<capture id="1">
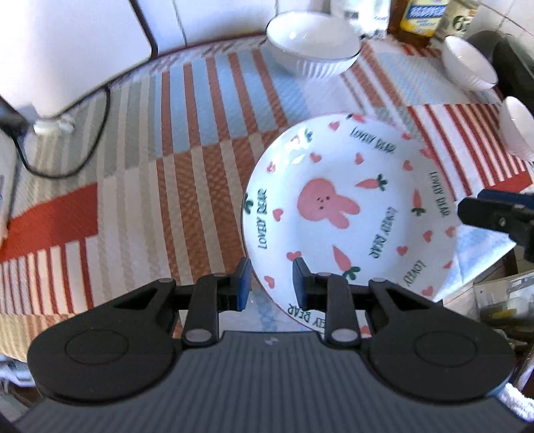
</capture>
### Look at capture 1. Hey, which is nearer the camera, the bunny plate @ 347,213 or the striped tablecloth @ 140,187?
the bunny plate

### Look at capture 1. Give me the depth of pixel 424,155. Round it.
about 21 centimetres

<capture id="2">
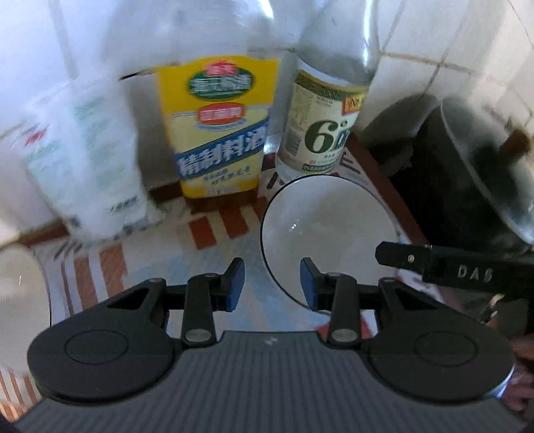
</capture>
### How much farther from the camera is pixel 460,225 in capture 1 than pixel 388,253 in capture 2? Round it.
8 centimetres

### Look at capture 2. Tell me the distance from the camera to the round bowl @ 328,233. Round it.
about 22 centimetres

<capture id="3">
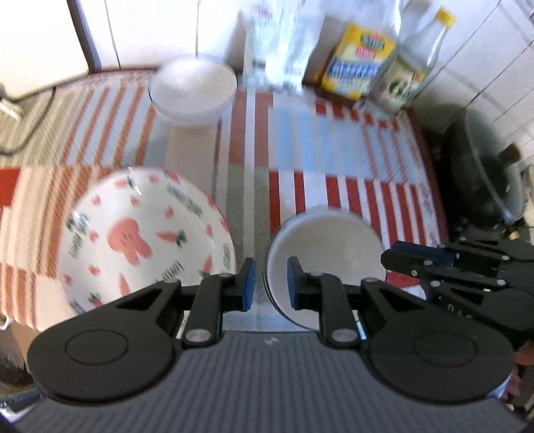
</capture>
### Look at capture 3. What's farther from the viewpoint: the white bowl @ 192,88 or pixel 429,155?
pixel 429,155

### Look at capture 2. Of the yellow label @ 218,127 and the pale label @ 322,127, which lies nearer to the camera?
the yellow label

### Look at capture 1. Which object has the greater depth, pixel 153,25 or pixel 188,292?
pixel 153,25

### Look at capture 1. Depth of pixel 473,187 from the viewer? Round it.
about 25 centimetres

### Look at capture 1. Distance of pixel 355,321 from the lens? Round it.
about 6 centimetres

